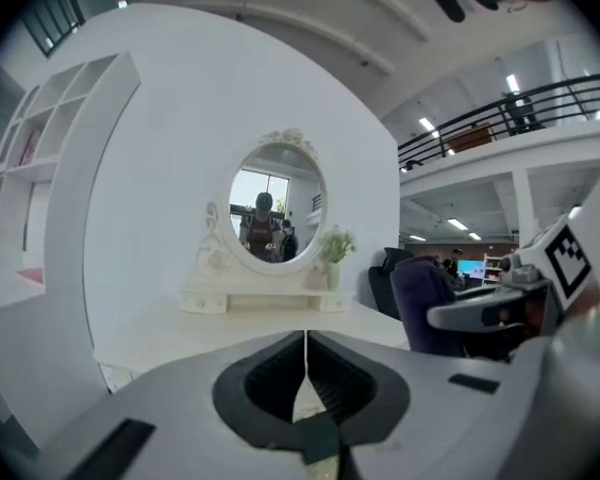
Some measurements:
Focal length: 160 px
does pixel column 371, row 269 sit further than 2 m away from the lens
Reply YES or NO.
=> NO.
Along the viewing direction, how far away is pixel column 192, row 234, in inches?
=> Approx. 23.6 in.
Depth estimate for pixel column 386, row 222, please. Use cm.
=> Approx. 104.1 cm.
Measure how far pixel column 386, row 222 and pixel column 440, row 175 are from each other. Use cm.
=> Approx. 238.4 cm.
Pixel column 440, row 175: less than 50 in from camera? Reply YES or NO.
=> NO.
